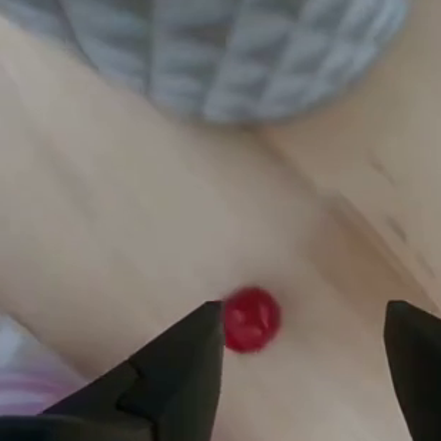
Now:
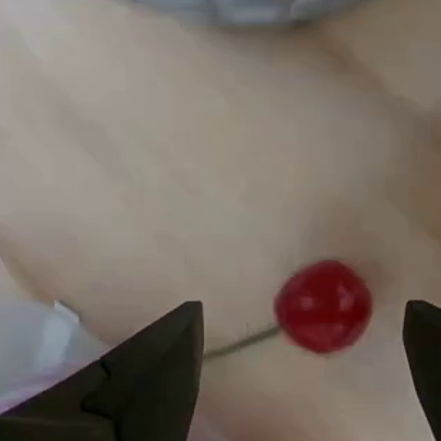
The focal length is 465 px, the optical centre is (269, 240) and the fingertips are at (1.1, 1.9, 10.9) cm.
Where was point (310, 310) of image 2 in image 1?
[239, 320]
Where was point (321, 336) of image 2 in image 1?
[246, 339]
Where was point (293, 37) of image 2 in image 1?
[242, 137]
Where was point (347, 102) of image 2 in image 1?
[276, 183]
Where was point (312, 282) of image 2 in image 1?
[243, 301]
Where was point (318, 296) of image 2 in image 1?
[246, 310]
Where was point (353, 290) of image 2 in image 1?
[270, 308]
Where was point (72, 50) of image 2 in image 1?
[68, 118]
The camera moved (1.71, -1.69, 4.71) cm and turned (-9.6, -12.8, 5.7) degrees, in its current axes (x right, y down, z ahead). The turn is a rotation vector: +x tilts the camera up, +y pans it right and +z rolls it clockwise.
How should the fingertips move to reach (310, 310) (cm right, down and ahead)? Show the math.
In image 1: (239, 320)
Lens distortion: small
Without the rotation = (239, 320) rotated by (9.6, 12.8, -5.7) degrees = (348, 239)
Disparity in y = 239 - 310 = -71 px
Pixels from centre = 239 - 240 = -1 px
Depth = (focal length × move down - pixels from centre × move ahead) / disparity = (465 × (-1.69) - (-1) × 4.71) / (-71) = (-785.85 - (-4.71)) / (-71) = -781.14 / (-71) = 11.0 cm
Right of the camera = (x - centre x) × depth / focal length = (310 - 269) × 11.0 / 465 = 1.0 cm
Down from the camera = (y - centre y) × depth / focal length = (310 - 240) × 11.0 / 465 = 1.7 cm
From the fingertips = (right, down, depth) - fingertips = (1.0, 1.7, 11.0) - (1.1, 1.9, 10.9) = (-0.1, -0.2, 0.1) cm
Between the fingers? yes
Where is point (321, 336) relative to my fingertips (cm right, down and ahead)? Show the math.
In image 1: (246, 339)
Lens distortion: small
Without the rotation = (246, 339) rotated by (9.6, 12.8, -5.7) degrees = (356, 257)
Disparity in y = 257 - 336 = -79 px
Pixels from centre = 257 - 240 = 17 px
Depth = (focal length × move down - pixels from centre × move ahead) / disparity = (465 × (-1.69) - 17 × 4.71) / (-79) = (-785.85 - 80.07) / (-79) = -865.92 / (-79) = 11.0 cm
Right of the camera = (x - centre x) × depth / focal length = (321 - 269) × 11.0 / 465 = 1.2 cm
Down from the camera = (y - centre y) × depth / focal length = (336 - 240) × 11.0 / 465 = 2.3 cm
From the fingertips = (right, down, depth) - fingertips = (1.2, 2.3, 11.0) - (1.1, 1.9, 10.9) = (0.1, 0.4, 0.1) cm
Between the fingers? yes
